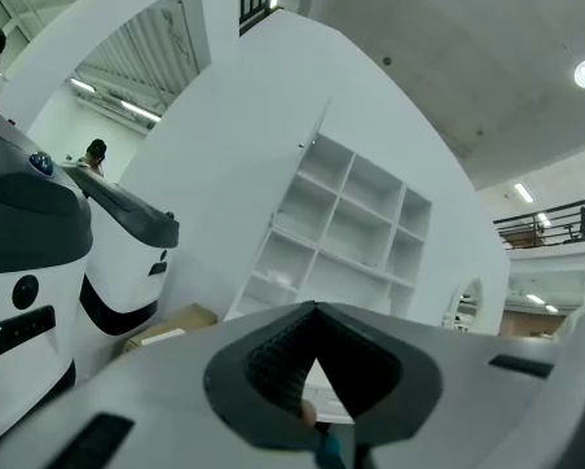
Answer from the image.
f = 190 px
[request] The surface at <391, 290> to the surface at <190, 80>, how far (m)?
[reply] Approximately 3.40 m.
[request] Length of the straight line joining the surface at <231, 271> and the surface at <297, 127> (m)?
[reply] Approximately 1.17 m.
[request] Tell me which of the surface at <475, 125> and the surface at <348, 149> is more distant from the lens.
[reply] The surface at <475, 125>.
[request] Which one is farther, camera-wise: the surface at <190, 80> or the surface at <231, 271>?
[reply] The surface at <190, 80>.
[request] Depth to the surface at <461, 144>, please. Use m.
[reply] Approximately 4.01 m.
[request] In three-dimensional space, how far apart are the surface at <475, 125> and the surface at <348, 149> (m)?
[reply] Approximately 5.52 m.
